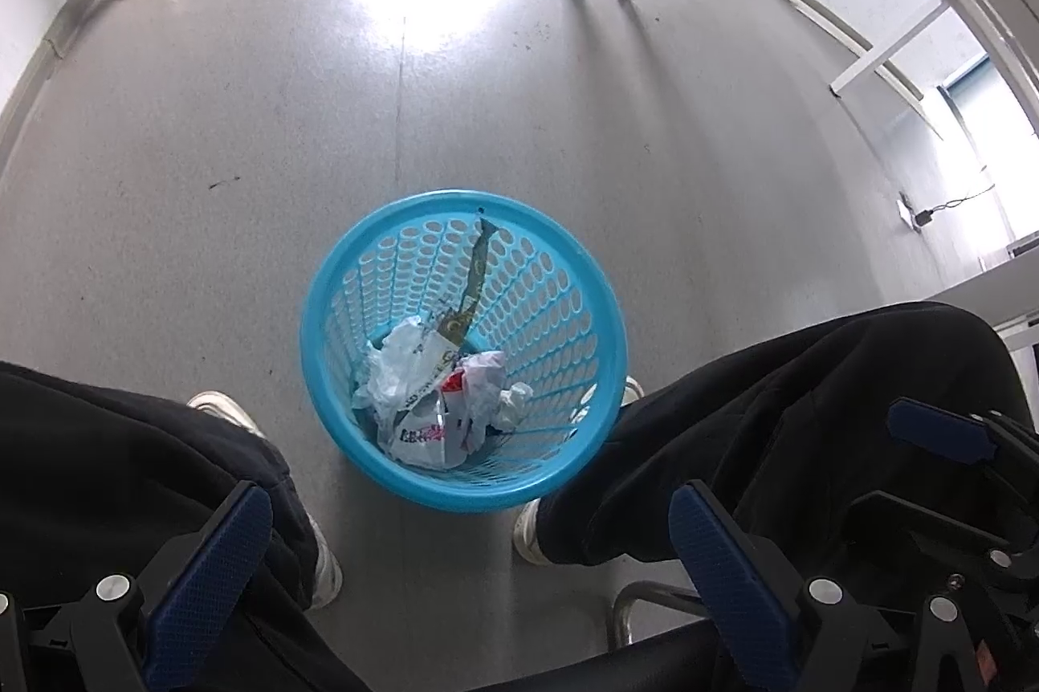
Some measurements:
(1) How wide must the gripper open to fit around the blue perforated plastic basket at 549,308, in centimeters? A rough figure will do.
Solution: 25 cm
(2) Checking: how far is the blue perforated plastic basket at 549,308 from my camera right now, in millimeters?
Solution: 454 mm
